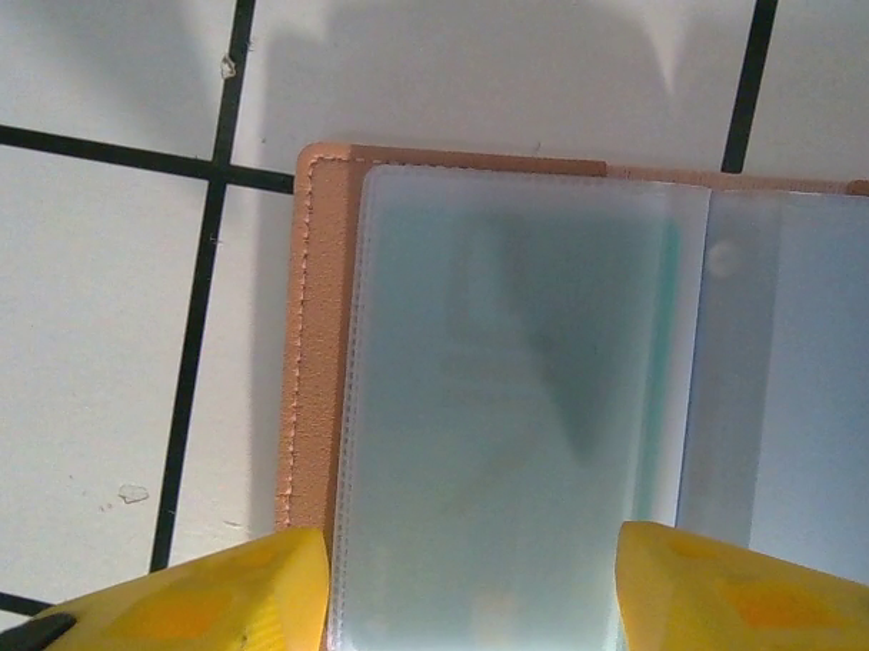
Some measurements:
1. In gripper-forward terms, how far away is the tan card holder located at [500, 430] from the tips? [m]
0.019 meters
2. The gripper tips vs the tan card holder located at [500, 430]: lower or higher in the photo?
lower
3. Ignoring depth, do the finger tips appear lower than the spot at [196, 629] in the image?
no
